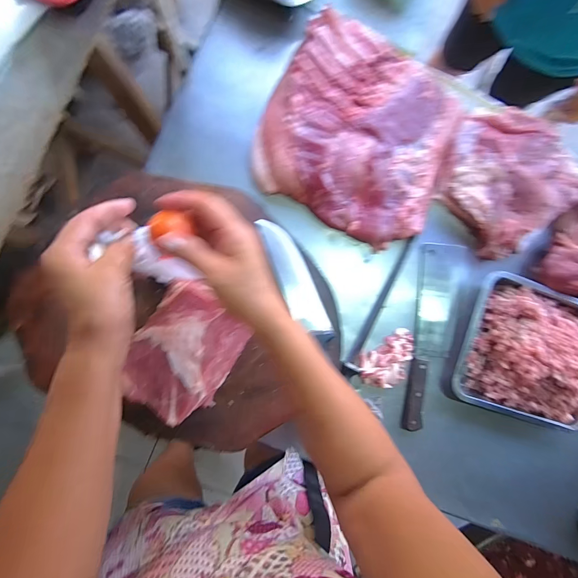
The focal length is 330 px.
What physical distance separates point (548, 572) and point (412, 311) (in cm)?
90.7

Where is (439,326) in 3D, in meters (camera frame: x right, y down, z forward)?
(0.298, 0.075, 0.625)

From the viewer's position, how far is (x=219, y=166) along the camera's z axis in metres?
0.599

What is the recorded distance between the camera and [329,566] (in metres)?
0.251

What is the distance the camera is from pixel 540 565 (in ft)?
2.630

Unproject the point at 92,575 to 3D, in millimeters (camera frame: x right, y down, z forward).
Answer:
(-165, 244, 276)

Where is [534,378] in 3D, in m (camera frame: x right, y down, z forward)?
(0.456, 0.167, 0.565)

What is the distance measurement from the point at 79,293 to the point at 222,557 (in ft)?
0.833

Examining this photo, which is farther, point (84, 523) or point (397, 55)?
point (397, 55)

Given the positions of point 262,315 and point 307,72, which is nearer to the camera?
point 262,315

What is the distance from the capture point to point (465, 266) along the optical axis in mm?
624

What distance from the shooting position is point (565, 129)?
1.629 metres

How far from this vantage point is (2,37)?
0.430 meters

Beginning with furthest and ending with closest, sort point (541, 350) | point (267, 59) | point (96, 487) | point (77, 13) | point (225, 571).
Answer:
point (267, 59) > point (541, 350) > point (77, 13) > point (96, 487) > point (225, 571)

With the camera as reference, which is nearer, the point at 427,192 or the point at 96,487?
the point at 96,487

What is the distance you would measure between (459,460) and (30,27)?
3.157 ft

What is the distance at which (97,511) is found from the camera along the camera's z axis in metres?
0.286

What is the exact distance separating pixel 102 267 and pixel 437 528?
1.173 ft

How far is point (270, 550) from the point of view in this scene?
0.895ft

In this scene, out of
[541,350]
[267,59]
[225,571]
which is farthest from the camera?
[267,59]

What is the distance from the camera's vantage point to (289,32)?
627 mm

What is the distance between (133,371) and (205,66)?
0.506 m

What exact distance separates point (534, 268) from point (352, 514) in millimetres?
603
